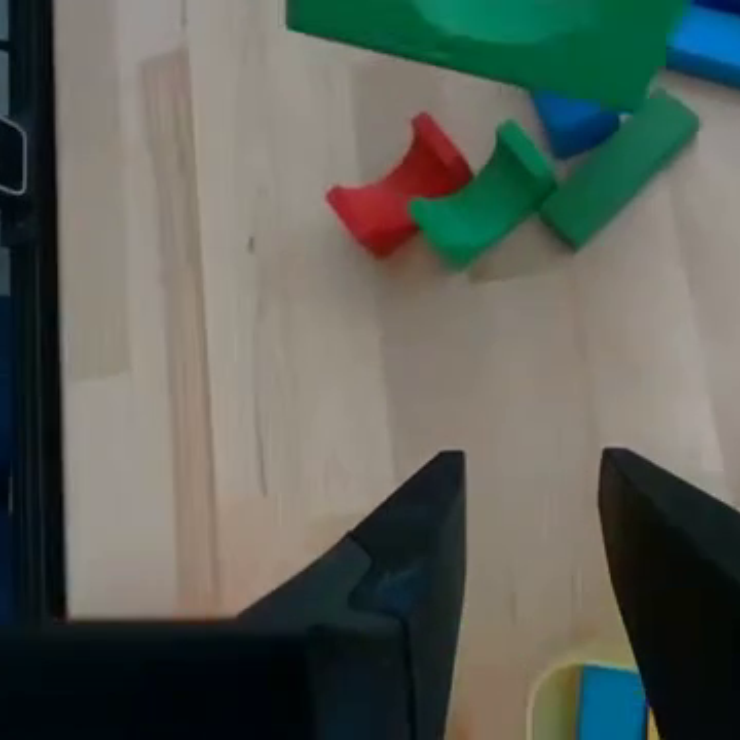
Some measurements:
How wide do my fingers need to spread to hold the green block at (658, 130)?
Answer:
about 1.0 in
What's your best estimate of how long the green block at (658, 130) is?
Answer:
about 3.0 in
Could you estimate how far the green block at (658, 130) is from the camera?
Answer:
about 11.2 in
